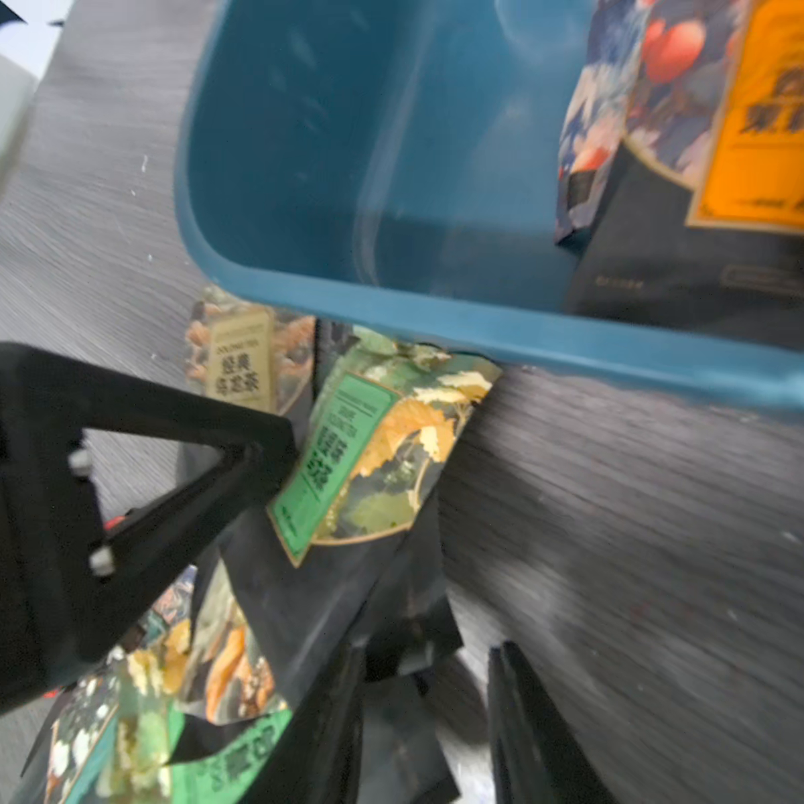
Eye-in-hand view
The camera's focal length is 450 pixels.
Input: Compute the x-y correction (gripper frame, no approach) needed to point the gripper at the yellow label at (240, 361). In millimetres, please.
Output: left by 74 millimeters, up by 27 millimeters
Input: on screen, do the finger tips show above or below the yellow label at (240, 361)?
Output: below
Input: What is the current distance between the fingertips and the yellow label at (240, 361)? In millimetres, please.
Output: 122 millimeters
